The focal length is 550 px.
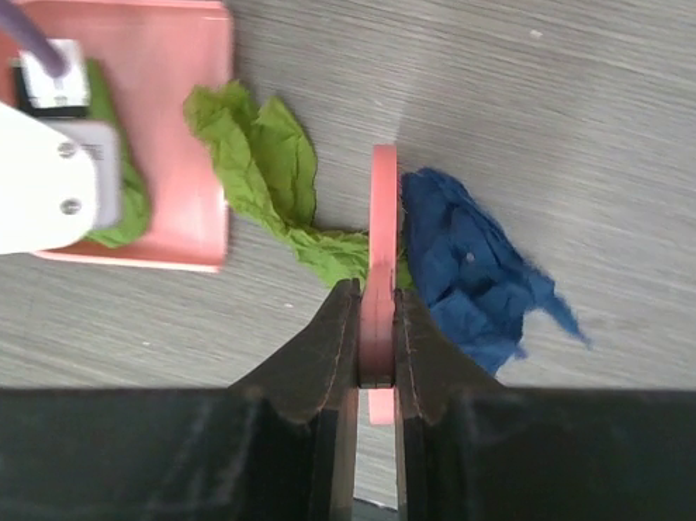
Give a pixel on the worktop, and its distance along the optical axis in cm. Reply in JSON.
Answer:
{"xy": [667, 146], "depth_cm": 27.9}

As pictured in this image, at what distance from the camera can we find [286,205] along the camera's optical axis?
0.976 ft

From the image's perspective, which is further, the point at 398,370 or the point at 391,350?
the point at 391,350

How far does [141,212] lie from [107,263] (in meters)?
0.036

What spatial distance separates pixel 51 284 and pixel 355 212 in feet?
0.627

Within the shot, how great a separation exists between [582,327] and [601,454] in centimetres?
29.8

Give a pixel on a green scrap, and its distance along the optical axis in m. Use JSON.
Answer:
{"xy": [266, 160], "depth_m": 0.296}

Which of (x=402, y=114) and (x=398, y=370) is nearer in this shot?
(x=398, y=370)

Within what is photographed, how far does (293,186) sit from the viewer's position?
0.997 ft

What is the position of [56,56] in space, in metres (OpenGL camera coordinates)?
(-0.086, 0.061, -0.166)

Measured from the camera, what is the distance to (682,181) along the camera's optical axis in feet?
0.921

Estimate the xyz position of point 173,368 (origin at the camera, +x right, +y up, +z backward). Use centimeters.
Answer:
(-10.5, -6.5, -34.5)

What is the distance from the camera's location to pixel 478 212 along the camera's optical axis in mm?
294

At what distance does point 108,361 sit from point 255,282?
107 mm

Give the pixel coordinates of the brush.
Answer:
(385, 195)

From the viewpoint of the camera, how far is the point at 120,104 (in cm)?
31.6

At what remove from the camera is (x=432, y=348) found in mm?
96

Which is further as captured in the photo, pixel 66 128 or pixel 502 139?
pixel 502 139

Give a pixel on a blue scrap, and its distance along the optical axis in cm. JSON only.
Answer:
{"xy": [470, 266], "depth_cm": 29.1}

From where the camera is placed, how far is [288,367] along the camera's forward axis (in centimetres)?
9.0

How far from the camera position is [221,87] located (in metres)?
0.296
